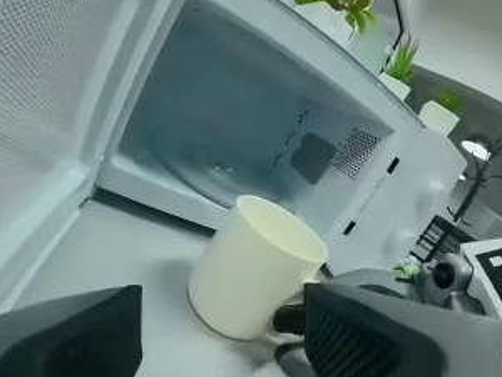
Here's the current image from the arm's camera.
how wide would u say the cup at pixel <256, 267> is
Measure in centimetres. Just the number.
7
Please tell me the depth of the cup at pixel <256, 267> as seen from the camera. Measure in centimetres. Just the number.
16
